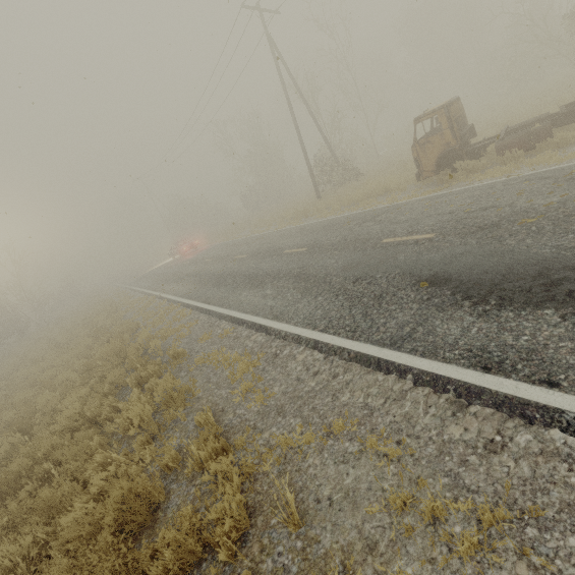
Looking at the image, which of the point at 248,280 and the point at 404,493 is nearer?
the point at 404,493

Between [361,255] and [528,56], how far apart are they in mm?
30576

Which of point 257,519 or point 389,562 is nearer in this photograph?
point 389,562

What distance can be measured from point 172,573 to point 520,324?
14.7 feet

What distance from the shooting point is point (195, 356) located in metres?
8.22

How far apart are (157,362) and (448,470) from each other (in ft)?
24.6

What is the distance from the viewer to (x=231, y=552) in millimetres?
2999

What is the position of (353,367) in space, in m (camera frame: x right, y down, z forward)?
(0.99, 1.19, 4.86)

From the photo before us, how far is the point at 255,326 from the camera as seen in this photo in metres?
7.87

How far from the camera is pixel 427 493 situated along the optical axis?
274cm

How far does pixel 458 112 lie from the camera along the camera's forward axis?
11.7 meters

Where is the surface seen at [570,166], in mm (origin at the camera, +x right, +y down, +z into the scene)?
(6604, -2829, 7364)

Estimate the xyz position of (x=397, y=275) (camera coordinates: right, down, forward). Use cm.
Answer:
(217, -25, 637)

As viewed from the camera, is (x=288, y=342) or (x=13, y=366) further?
(x=13, y=366)

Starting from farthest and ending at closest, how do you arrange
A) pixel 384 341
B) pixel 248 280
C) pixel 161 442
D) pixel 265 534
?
1. pixel 248 280
2. pixel 161 442
3. pixel 384 341
4. pixel 265 534

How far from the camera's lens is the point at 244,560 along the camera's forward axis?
3.18m

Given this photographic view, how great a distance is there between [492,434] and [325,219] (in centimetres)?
1327

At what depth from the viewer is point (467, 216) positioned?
7305 mm

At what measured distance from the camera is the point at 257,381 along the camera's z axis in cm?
577

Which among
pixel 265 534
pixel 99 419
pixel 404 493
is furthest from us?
pixel 99 419

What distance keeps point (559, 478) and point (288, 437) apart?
2733 mm
